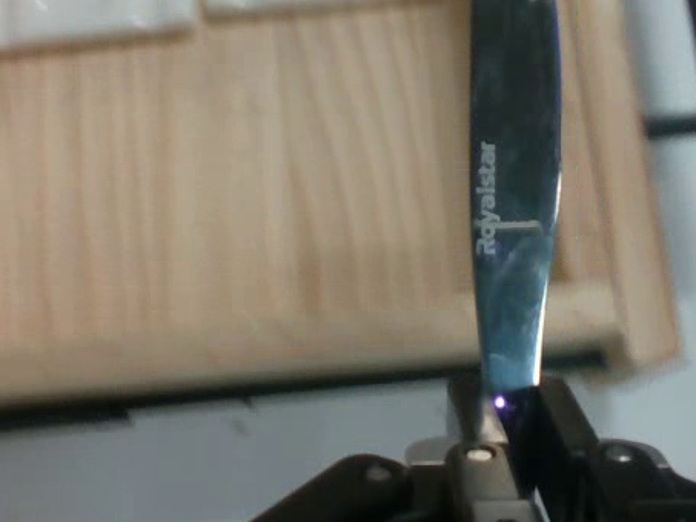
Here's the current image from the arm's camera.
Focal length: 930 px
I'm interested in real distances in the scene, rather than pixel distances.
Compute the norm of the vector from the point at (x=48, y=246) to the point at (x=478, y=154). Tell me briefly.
Estimated: 29.9 centimeters.

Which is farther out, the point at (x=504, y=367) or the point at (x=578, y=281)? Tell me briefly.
The point at (x=578, y=281) lies farther out.

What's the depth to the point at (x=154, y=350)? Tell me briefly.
The camera is 31.6 centimeters from the point at (x=154, y=350).

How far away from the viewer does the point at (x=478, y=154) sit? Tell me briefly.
It's 18.0 centimeters away.

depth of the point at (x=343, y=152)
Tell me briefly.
42.3 centimeters or so.

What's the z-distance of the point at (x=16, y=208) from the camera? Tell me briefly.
Estimated at 43.6 centimeters.

